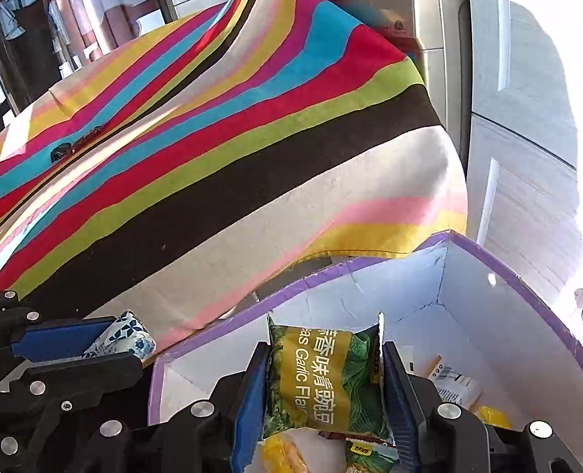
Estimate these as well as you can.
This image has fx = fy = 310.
the point at column 172, row 190 camera depth:
201 mm
the point at column 203, row 82 camera depth:
434 mm
the point at column 447, row 410 camera depth:
68 mm
the point at column 242, row 342 camera depth:
273 mm
the point at column 186, row 446 camera depth:
61 mm
the point at column 260, row 25 camera depth:
384 mm
